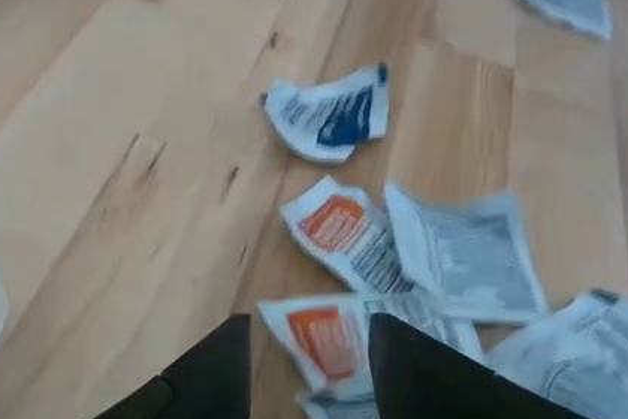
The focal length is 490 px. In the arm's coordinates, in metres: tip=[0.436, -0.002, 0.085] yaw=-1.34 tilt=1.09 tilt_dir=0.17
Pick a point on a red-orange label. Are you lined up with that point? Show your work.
Red-orange label: pixel (328, 332)
Spot straight below the gripper: (297, 388)
Error right in the image ≈ 0.009 m
Error up in the image ≈ 0.015 m
Image right, in the arm's axes = (cos(yaw), sin(yaw)) = (cos(-1.34), sin(-1.34)) = (0.229, -0.973)
Image up, in the arm's axes = (-sin(yaw), cos(yaw)) = (0.973, 0.229)
Move = error right × image right + error up × image up = 0.009 × (0.229, -0.973) + 0.015 × (0.973, 0.229) = (0.017, -0.005) m
Goal = tip + move = (0.436, -0.002) + (0.017, -0.005) = (0.453, -0.007) m
Length of the move = √(0.017² + (-0.005)²) = 0.018 m
Lined up (within 0.02 m)? 0.018 < 0.02, so yes
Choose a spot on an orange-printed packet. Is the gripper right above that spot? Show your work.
Orange-printed packet: pixel (337, 225)
Spot straight below the gripper: (297, 388)
Error right in the image ≈ 0.013 m
Error up in the image ≈ 0.050 m
Image right, in the arm's axes = (cos(yaw), sin(yaw)) = (cos(-1.34), sin(-1.34)) = (0.229, -0.973)
Image up, in the arm's axes = (-sin(yaw), cos(yaw)) = (0.973, 0.229)
Move = error right × image right + error up × image up = 0.013 × (0.229, -0.973) + 0.050 × (0.973, 0.229) = (0.052, -0.001) m
Goal = tip + move = (0.436, -0.002) + (0.052, -0.001) = (0.488, -0.003) m
Length of the move = √(0.052² + (-0.001)²) = 0.052 m
Lined up (within 0.02 m)? 0.052 ≥ 0.02, so no
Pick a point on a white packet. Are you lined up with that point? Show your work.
White packet: pixel (461, 244)
Spot straight below the gripper: (297, 388)
Error right in the image ≈ 0.053 m
Error up in the image ≈ 0.045 m
Image right, in the arm's axes = (cos(yaw), sin(yaw)) = (cos(-1.34), sin(-1.34)) = (0.229, -0.973)
Image up, in the arm's axes = (-sin(yaw), cos(yaw)) = (0.973, 0.229)
Move = error right × image right + error up × image up = 0.053 × (0.229, -0.973) + 0.045 × (0.973, 0.229) = (0.056, -0.041) m
Goal = tip + move = (0.436, -0.002) + (0.056, -0.041) = (0.492, -0.043) m
Length of the move = √(0.056² + (-0.041)²) = 0.069 m
Lined up (within 0.02 m)? 0.069 ≥ 0.02, so no
